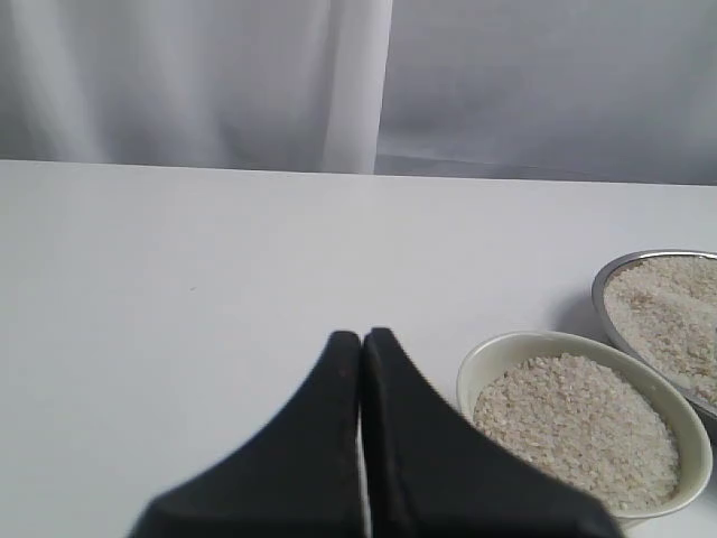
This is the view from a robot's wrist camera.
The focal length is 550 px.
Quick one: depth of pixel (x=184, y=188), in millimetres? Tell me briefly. Roughly 592 mm from the viewpoint.
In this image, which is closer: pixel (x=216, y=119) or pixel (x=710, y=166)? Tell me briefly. Pixel (x=216, y=119) is the nearer one.
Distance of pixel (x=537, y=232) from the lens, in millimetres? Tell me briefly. The camera is 567 mm from pixel (x=537, y=232).
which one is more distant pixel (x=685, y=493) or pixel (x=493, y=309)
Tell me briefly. Pixel (x=493, y=309) is further away.
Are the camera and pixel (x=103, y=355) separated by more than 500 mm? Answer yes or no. no
